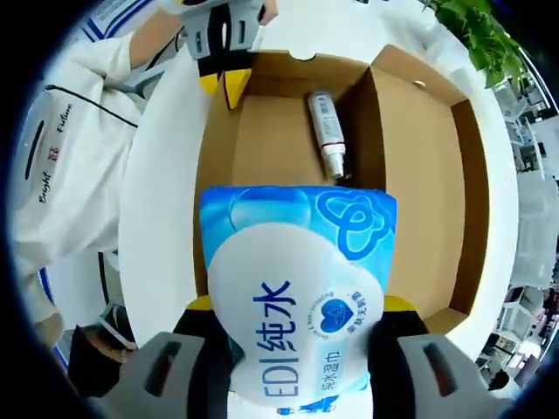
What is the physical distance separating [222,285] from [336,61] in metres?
0.218

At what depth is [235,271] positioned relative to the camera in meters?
0.061

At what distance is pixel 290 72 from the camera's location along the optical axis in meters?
0.168

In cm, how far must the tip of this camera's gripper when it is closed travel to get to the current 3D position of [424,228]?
12.3

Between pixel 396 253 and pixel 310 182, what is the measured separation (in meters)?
0.129

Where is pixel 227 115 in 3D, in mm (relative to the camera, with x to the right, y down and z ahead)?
(-73, -107, 171)

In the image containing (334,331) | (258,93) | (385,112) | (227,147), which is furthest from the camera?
(258,93)

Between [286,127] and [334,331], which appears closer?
[334,331]

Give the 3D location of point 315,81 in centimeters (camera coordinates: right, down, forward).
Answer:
(2.6, -16.1, 18.2)

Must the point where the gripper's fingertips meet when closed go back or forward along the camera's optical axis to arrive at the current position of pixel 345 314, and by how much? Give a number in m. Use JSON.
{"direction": "back", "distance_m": 0.065}

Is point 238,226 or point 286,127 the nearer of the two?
point 238,226

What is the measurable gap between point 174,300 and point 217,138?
23.1 centimetres

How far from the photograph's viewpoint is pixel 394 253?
14.2 cm

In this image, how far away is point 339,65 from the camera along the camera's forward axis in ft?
0.487

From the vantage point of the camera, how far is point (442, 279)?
0.507ft

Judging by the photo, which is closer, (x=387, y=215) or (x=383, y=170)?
(x=387, y=215)

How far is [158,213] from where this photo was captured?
20.7 cm

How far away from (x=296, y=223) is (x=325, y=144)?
155 mm

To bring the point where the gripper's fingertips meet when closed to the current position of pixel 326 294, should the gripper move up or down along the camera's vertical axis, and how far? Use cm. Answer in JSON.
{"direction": "up", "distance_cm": 2.5}

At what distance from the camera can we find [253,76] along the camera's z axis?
175mm

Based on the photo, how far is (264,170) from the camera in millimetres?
218

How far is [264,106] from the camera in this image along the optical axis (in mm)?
218

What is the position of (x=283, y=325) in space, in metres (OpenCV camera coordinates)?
(-0.004, 0.042, 0.060)

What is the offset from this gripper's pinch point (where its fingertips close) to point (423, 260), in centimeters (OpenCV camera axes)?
(11.7, -0.8, 2.0)

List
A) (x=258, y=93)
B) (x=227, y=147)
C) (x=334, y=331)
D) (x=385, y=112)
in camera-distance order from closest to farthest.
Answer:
1. (x=334, y=331)
2. (x=385, y=112)
3. (x=227, y=147)
4. (x=258, y=93)

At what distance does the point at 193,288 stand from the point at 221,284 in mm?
202
